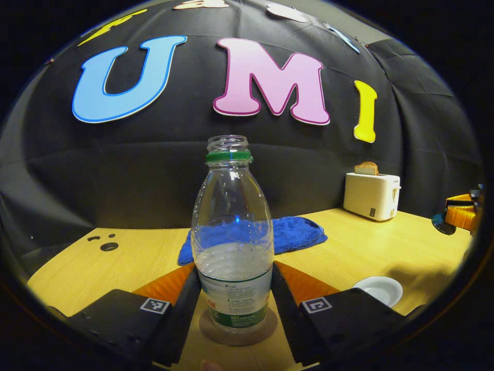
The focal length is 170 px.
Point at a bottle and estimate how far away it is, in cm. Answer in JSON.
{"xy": [233, 242], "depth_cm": 8.7}
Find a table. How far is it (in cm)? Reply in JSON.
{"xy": [133, 257], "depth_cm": 27.6}
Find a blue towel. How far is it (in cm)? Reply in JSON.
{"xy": [298, 234], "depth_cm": 34.3}
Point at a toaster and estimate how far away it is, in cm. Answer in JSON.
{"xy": [371, 195], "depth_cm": 39.6}
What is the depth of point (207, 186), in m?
0.095
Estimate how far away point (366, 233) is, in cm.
32.5
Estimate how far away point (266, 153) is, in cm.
39.8
